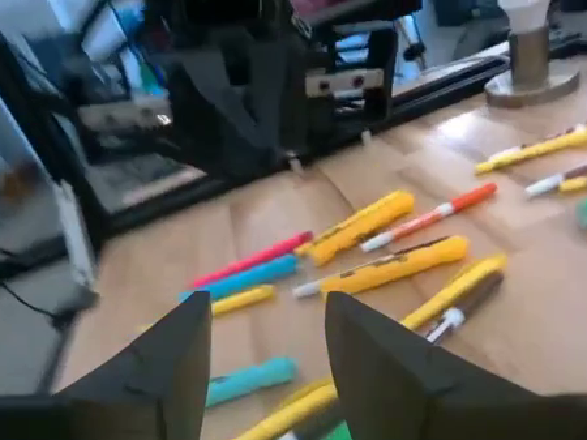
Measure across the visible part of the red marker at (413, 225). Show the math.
Real size ≈ 13.8 cm
Edge pixels: (362, 250), (496, 185)
Apparent size = √((496 - 362)² + (250 - 185)²) = 149 px
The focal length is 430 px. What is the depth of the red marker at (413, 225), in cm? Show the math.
Depth = focal length × real size / apparent size = 430 × 13.8 / 149 = 39.8 cm
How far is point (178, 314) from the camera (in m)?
0.089
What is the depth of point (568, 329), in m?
0.252
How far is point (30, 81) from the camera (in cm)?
54.3
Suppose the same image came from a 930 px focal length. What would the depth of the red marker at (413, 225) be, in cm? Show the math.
Depth = focal length × real size / apparent size = 930 × 13.8 / 149 = 86.1 cm
